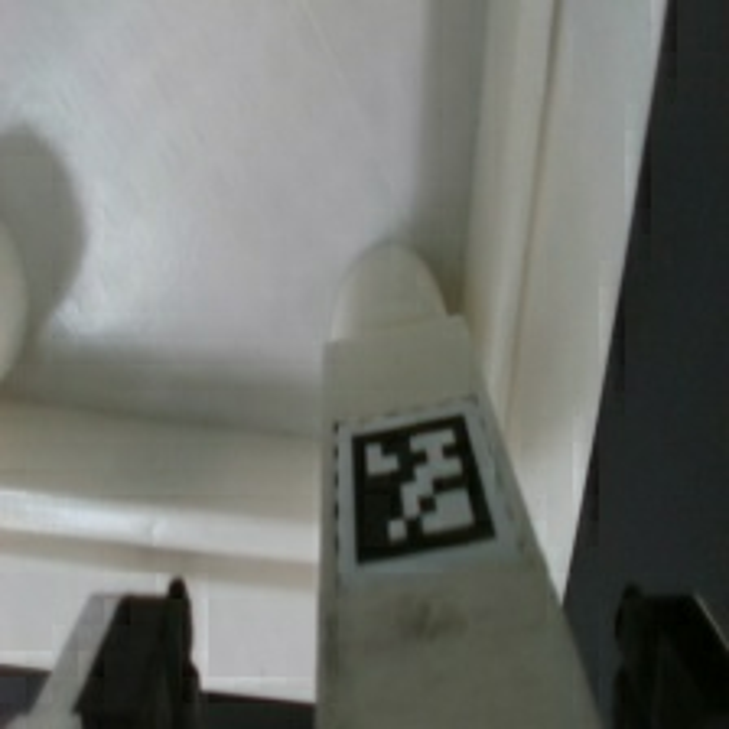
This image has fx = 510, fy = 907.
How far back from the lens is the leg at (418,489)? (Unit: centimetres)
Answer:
8.2 cm
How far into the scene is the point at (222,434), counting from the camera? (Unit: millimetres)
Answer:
147 mm
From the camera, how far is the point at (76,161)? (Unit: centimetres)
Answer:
12.9 cm
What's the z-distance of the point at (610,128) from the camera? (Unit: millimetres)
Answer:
105 mm
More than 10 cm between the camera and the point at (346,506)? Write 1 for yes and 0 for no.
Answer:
0
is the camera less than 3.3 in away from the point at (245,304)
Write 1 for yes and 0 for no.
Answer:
0
